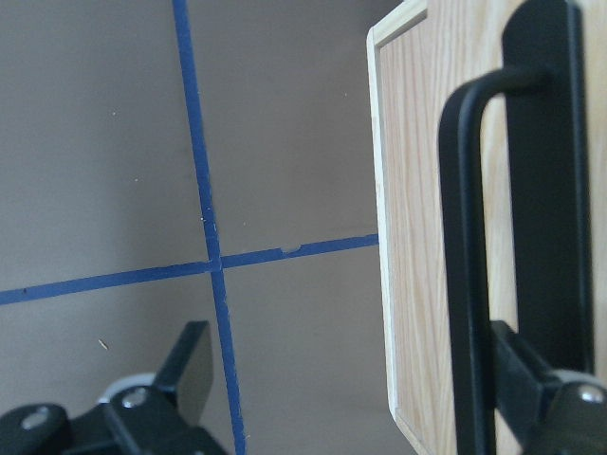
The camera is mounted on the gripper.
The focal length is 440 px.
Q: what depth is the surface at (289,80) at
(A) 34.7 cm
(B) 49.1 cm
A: (A)
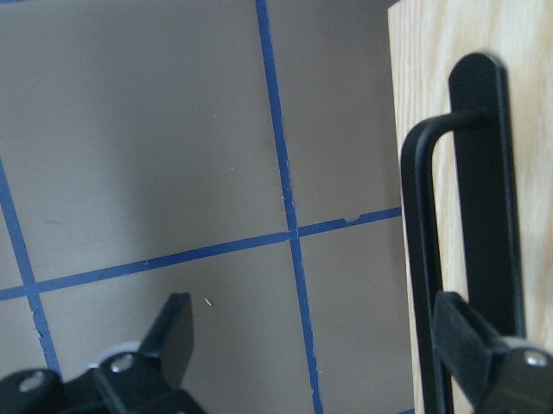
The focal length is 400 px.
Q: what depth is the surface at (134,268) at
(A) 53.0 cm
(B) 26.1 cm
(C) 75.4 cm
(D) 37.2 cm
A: (D)
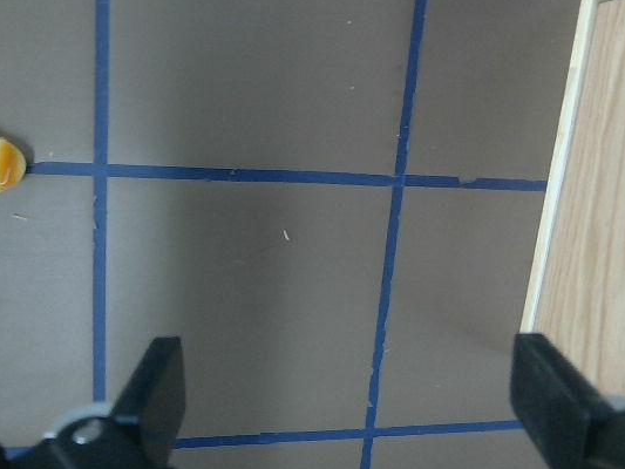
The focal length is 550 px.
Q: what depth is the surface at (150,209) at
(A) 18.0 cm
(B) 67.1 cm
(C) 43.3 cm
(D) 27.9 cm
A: (C)
